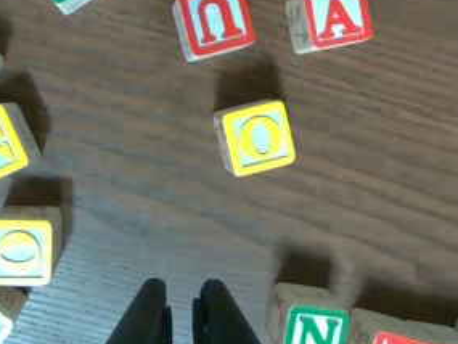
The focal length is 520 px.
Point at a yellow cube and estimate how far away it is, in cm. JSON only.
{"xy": [256, 139], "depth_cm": 24.0}
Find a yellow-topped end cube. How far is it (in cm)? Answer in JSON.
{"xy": [23, 230], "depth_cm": 23.3}
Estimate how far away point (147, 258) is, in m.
0.269
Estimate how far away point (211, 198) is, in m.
0.270
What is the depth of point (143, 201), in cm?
26.8
